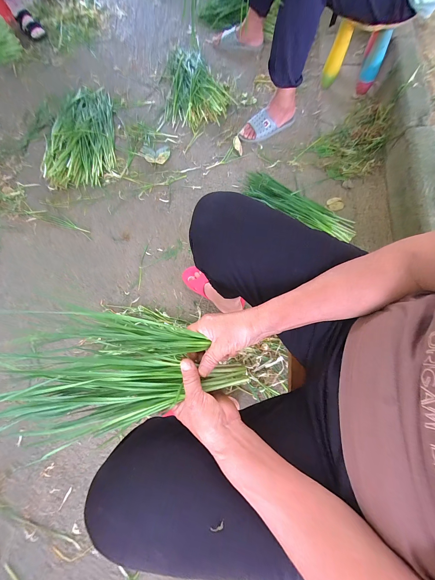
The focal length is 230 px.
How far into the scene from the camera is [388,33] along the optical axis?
27.88 inches

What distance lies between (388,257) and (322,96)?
947 mm

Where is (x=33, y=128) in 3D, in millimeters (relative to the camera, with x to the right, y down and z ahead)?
(-809, -711, 1013)

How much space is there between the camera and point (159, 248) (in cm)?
86.9

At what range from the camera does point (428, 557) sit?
0.650 ft

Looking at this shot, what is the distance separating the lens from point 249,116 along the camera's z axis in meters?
0.937

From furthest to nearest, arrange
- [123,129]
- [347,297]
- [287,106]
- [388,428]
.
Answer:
[123,129], [287,106], [347,297], [388,428]

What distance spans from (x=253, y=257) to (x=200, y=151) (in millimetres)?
792

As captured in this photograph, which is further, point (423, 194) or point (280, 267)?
point (423, 194)

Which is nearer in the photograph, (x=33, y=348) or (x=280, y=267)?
(x=280, y=267)

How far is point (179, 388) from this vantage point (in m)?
0.320

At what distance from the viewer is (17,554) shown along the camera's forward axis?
611mm

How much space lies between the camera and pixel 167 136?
96.8cm

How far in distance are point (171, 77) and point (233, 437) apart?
1298 mm

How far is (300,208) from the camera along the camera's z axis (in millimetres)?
822

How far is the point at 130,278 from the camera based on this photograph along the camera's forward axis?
835mm

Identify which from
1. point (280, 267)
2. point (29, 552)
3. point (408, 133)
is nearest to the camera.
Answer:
point (280, 267)

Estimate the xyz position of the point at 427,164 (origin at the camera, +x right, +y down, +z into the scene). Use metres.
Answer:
(0.626, -0.376, 0.689)

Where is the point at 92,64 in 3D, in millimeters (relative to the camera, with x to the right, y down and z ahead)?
(-579, -1049, 1074)

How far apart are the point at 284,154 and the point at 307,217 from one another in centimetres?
29.5

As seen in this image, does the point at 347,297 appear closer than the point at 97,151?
Yes

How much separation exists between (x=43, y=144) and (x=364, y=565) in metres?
1.441

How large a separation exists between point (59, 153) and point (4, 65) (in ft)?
2.109
